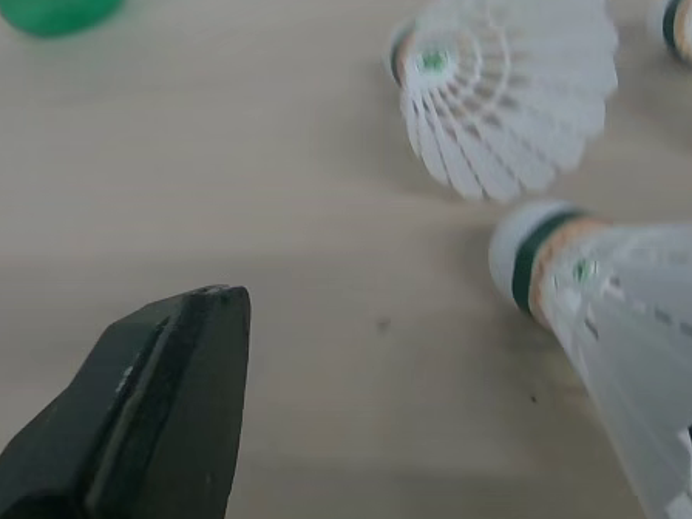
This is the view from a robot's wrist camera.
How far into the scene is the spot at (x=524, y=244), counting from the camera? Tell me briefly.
About 124 mm.

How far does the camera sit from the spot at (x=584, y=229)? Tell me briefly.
Estimated at 117 mm.

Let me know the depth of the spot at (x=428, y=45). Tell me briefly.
Somewhere near 167 mm.

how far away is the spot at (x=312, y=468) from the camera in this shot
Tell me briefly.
About 109 mm.

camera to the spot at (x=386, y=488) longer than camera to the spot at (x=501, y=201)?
No.

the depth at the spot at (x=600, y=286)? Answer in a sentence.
The camera is 97 mm from the spot at (x=600, y=286).

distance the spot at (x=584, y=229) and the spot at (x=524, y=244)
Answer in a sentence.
It's about 13 mm.

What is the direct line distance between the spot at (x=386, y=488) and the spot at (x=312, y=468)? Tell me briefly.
roughly 13 mm

